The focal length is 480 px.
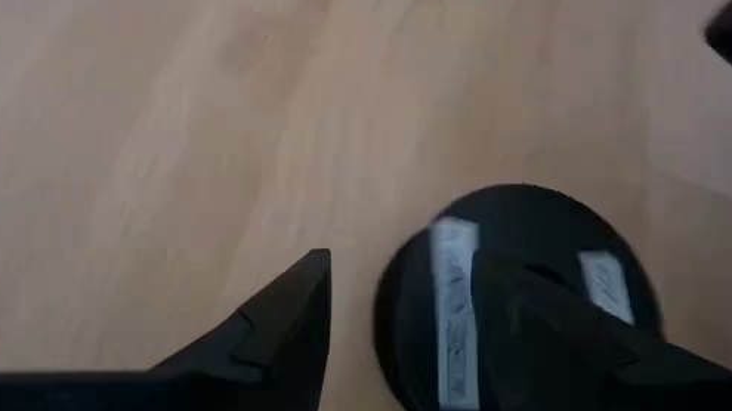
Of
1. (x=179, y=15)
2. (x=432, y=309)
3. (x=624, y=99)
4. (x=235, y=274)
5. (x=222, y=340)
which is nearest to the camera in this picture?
(x=222, y=340)

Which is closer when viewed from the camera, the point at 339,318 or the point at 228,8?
the point at 339,318

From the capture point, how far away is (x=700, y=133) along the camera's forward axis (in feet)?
0.621

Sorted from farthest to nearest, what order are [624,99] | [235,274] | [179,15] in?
[624,99] → [179,15] → [235,274]

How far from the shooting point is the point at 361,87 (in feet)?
0.553

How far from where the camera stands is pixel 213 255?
14.2cm

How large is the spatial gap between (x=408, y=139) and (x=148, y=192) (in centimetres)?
8.6

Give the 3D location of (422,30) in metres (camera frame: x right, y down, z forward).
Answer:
(0.021, -0.067, 0.181)

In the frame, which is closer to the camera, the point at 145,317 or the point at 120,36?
the point at 145,317

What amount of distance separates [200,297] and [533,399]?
0.095 metres

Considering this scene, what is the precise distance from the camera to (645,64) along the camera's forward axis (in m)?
0.196

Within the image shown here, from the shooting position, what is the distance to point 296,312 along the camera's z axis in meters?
0.074

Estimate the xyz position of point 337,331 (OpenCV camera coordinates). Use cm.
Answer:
(-0.8, 3.7, 14.1)

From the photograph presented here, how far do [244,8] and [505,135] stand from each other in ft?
0.345

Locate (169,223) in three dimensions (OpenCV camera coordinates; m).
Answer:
(-0.059, 0.005, 0.142)

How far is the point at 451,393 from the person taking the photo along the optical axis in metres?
0.111

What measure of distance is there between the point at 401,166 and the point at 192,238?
0.070m

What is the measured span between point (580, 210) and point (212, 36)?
132 millimetres

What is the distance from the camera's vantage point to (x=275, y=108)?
0.160 m

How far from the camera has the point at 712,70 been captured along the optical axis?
0.661 ft

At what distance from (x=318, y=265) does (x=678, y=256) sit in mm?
141

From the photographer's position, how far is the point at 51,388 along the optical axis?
0.035m
